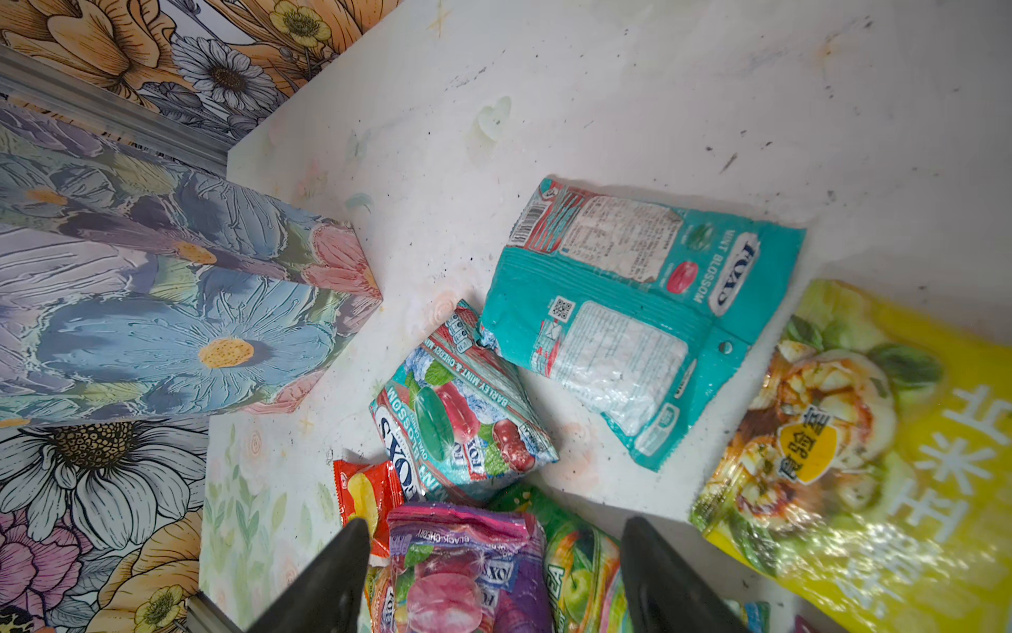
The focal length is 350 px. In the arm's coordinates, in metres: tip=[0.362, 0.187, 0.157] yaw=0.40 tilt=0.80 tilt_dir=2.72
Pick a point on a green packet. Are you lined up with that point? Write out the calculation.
Green packet: pixel (581, 552)
Spot straight below the gripper: (624, 450)
Error right in the picture ≈ -0.026 m
Error up in the picture ≈ -0.056 m
Picture right, in the arm's axes = (cos(yaw), sin(yaw)) = (cos(0.40), sin(0.40)) = (0.921, 0.389)
Picture up, in the arm's axes = (-sin(yaw), cos(yaw)) = (-0.389, 0.921)
Move = error right × picture right + error up × picture up = -0.026 × (0.921, 0.389) + (-0.056) × (-0.389, 0.921) = (-0.002, -0.062) m
New position = tip + move = (0.362, 0.187) + (-0.002, -0.062) = (0.360, 0.125) m
Length of the move = √((-0.002)² + (-0.062)²) = 0.062 m
Lined up (within 0.02 m)? 0.062 ≥ 0.02, so no
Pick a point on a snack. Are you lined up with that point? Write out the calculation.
Snack: pixel (638, 293)
Spot straight below the gripper: (624, 450)
Error right in the picture ≈ 0.010 m
Error up in the picture ≈ 0.077 m
Picture right, in the arm's axes = (cos(yaw), sin(yaw)) = (cos(0.40), sin(0.40)) = (0.921, 0.389)
Picture up, in the arm's axes = (-sin(yaw), cos(yaw)) = (-0.389, 0.921)
Move = error right × picture right + error up × picture up = 0.010 × (0.921, 0.389) + 0.077 × (-0.389, 0.921) = (-0.021, 0.075) m
New position = tip + move = (0.362, 0.187) + (-0.021, 0.075) = (0.341, 0.262) m
Length of the move = √((-0.021)² + 0.075²) = 0.078 m
Lined up (within 0.02 m)? 0.078 ≥ 0.02, so no
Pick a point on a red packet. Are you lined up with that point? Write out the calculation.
Red packet: pixel (370, 495)
Spot straight below the gripper: (624, 450)
Error right in the picture ≈ -0.219 m
Error up in the picture ≈ -0.064 m
Picture right, in the arm's axes = (cos(yaw), sin(yaw)) = (cos(0.40), sin(0.40)) = (0.921, 0.389)
Picture up, in the arm's axes = (-sin(yaw), cos(yaw)) = (-0.389, 0.921)
Move = error right × picture right + error up × picture up = -0.219 × (0.921, 0.389) + (-0.064) × (-0.389, 0.921) = (-0.177, -0.144) m
New position = tip + move = (0.362, 0.187) + (-0.177, -0.144) = (0.185, 0.043) m
Length of the move = √((-0.177)² + (-0.144)²) = 0.228 m
Lined up (within 0.02 m)? 0.228 ≥ 0.02, so no
